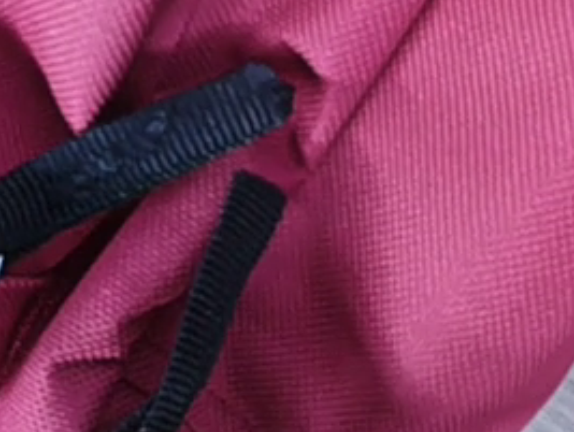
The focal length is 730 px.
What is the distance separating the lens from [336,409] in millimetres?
134

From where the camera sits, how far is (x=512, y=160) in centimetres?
11.5

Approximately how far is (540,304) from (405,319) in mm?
24

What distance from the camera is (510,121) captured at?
0.375 ft

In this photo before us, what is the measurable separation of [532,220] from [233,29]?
0.196 feet

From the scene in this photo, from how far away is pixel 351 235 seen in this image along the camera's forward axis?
5.07 inches

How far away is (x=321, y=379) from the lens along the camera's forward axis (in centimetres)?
13.5

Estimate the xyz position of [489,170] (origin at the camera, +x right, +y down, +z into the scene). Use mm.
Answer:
(33, -7, 117)

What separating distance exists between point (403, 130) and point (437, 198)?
0.043 feet

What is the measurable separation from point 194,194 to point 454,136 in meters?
0.04

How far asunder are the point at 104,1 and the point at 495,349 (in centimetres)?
9.0

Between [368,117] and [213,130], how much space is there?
2.8 centimetres

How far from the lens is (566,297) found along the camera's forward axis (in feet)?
0.41

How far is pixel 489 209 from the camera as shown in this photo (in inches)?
4.67

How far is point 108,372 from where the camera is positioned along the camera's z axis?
0.396ft

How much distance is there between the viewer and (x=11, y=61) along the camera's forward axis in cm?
13.4

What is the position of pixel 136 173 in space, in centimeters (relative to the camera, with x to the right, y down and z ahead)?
(-2.4, -0.7, 11.4)

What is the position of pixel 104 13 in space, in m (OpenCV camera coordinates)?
(-0.030, -0.032, 0.113)
